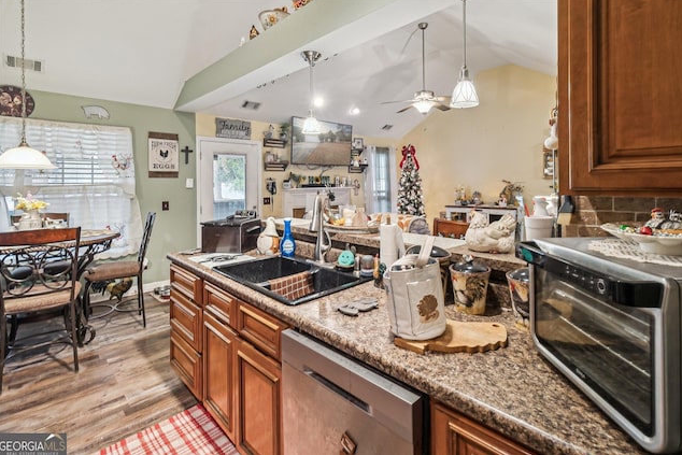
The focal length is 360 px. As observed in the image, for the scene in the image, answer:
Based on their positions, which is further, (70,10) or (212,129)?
(212,129)

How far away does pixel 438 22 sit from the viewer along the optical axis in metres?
4.63

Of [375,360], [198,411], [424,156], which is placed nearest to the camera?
[375,360]

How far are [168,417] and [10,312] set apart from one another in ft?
4.24

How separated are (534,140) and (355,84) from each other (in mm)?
3084

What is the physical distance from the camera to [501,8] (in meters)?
3.52

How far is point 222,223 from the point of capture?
2.42m

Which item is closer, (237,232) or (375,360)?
(375,360)

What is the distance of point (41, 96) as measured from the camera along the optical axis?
12.4 ft

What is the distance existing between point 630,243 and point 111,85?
4.82 metres

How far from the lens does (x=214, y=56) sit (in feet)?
13.3

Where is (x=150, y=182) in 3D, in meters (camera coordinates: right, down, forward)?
(-2.41, -0.57, 4.53)

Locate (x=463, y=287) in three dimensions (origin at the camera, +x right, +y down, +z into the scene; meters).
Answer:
(0.43, 0.21, 1.25)

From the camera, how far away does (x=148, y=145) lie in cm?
448

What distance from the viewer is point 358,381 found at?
3.16 feet

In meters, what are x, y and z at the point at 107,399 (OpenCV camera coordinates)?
(-1.47, 1.08, 2.27)

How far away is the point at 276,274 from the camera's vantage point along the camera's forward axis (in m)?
2.24

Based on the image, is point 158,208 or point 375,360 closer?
point 375,360

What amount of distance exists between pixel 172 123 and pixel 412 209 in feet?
14.4

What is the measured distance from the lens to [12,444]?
1897mm

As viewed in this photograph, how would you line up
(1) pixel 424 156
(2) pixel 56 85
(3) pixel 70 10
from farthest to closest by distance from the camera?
(1) pixel 424 156 > (2) pixel 56 85 > (3) pixel 70 10

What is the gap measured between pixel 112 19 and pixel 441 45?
4.19 m

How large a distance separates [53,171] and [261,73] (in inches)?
100
